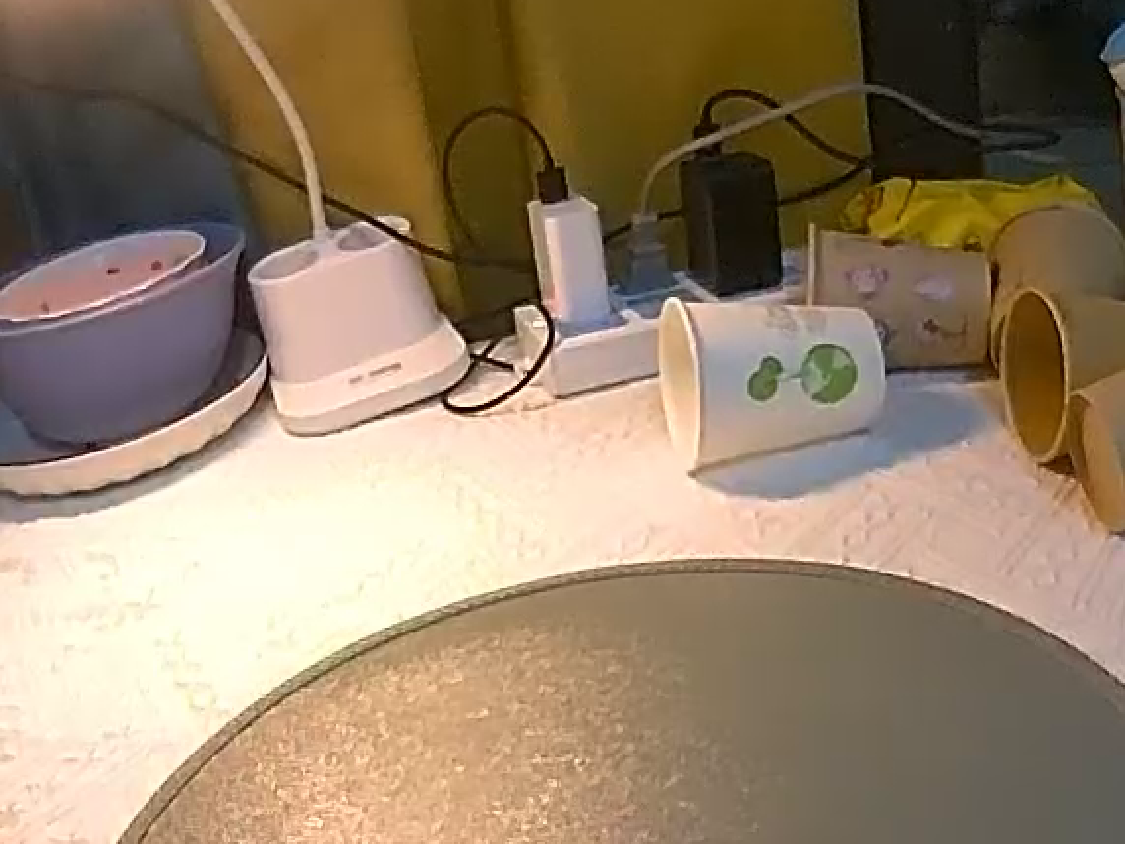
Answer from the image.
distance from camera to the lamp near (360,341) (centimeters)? 60.9 cm
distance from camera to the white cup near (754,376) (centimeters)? 47.0 cm
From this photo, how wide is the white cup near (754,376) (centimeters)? 5.9 cm
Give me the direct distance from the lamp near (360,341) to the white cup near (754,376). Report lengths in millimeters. 246 mm
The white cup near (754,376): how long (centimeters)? 9.6 cm
